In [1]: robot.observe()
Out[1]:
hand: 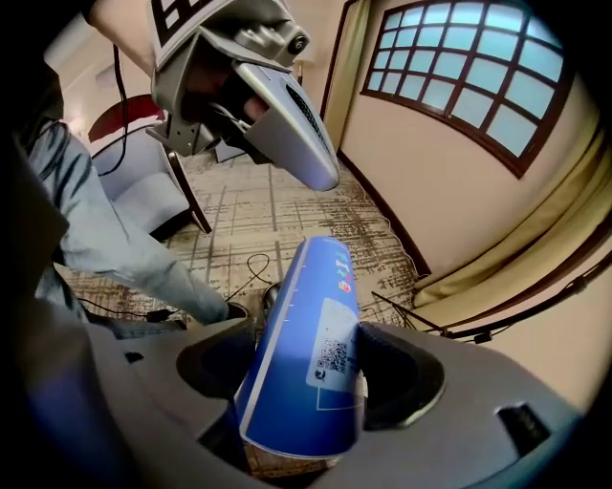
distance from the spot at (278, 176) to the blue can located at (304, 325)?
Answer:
~155.0 cm
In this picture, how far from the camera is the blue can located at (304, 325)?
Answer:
It's 7.1 cm away.
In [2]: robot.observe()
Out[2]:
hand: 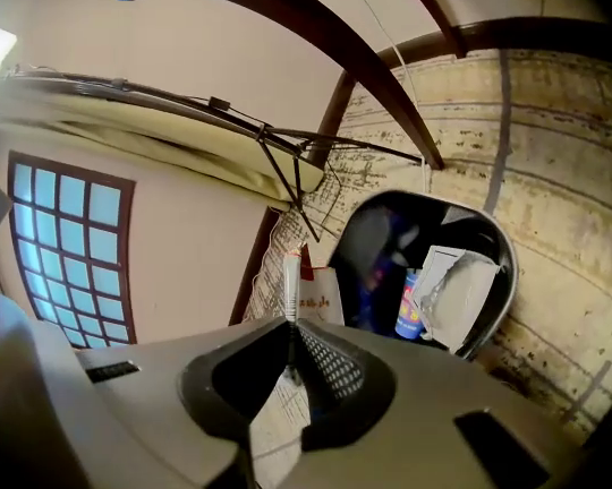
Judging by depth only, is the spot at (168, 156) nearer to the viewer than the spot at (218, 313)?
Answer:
yes
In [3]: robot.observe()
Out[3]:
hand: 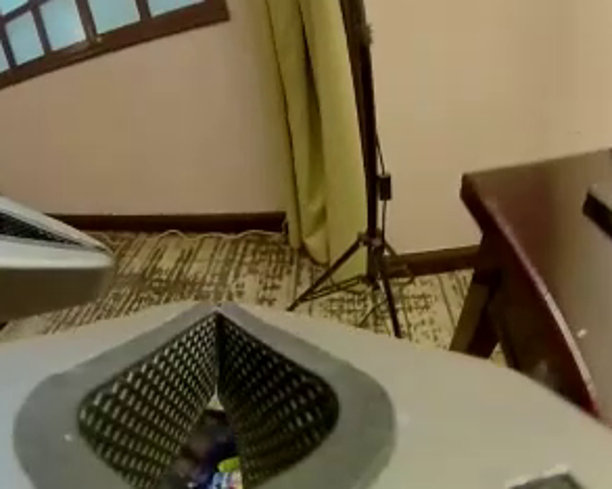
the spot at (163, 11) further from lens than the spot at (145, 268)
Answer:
no
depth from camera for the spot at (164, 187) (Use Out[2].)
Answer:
Depth: 73.7 cm.
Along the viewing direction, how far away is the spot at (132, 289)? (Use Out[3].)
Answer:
120.7 cm or so.
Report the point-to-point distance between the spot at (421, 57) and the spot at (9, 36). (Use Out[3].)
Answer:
My estimate is 172.6 cm.
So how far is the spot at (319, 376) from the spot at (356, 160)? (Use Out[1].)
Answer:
I get 191.9 cm.
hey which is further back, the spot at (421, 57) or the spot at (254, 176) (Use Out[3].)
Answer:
I'd go with the spot at (254, 176).
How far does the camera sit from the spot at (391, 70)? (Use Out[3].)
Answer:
Close to 76.8 cm.
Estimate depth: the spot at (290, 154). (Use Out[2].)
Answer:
The camera is 68.2 cm from the spot at (290, 154).
